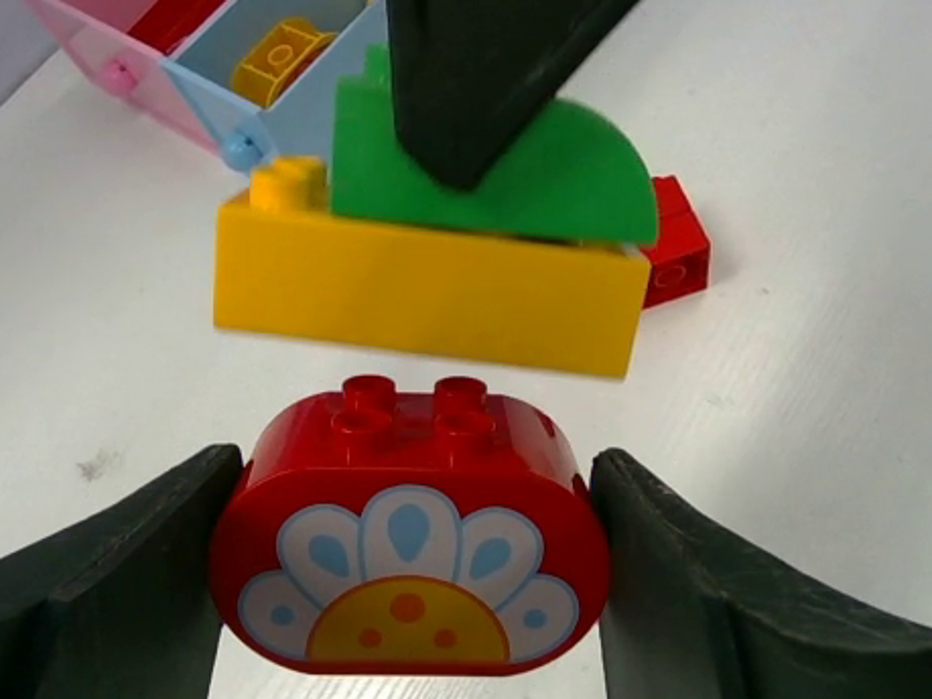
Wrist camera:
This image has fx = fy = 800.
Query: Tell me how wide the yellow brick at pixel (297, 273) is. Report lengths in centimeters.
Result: 1.8 centimeters
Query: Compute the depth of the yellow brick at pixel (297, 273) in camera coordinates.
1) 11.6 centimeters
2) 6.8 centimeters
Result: 1)
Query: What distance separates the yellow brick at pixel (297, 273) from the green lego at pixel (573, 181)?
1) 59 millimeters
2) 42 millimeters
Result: 2)
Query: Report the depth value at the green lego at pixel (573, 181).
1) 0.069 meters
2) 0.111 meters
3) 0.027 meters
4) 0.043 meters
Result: 2)
